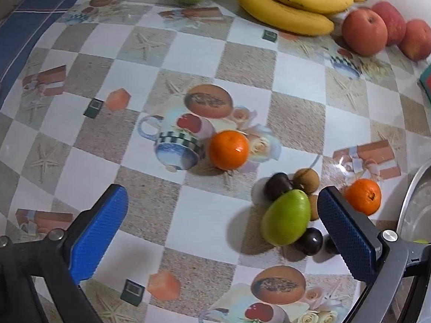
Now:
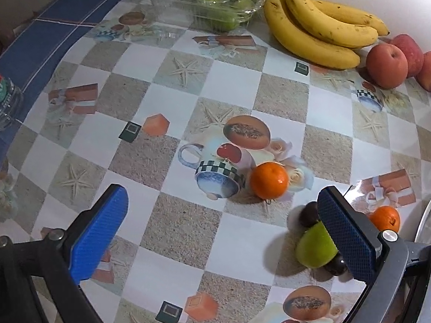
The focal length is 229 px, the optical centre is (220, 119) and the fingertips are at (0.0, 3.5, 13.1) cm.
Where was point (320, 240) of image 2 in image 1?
[285, 215]
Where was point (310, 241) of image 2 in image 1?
[274, 216]
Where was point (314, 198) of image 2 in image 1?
[281, 169]
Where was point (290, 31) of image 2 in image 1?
out of view
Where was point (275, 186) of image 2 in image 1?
[233, 154]
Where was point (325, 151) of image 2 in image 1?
[293, 119]
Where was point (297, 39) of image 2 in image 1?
[264, 7]
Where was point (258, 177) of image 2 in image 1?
[214, 146]
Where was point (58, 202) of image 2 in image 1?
[30, 182]
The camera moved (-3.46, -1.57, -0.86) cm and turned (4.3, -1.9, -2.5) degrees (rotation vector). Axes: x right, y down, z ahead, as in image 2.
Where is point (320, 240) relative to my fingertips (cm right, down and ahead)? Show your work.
In image 1: (285, 215)
Lens distortion: too large to triangulate
Estimated depth ≈ 16.0 cm
Right of the camera ≈ 8.4 cm
Down from the camera ≈ 10.2 cm
From the fingertips = (right, down, depth) - fingertips = (8.4, 10.2, 16.0) - (0.0, 3.5, 13.1) = (8.4, 6.7, 2.9) cm
Would closing now pinch that exact spot? no
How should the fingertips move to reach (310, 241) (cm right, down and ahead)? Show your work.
In image 1: (274, 216)
Lens distortion: too large to triangulate
Estimated depth ≈ 16.6 cm
Right of the camera ≈ 7.7 cm
Down from the camera ≈ 10.6 cm
From the fingertips = (right, down, depth) - fingertips = (7.7, 10.6, 16.6) - (0.0, 3.5, 13.1) = (7.7, 7.1, 3.5) cm
Would closing now pinch that exact spot? no
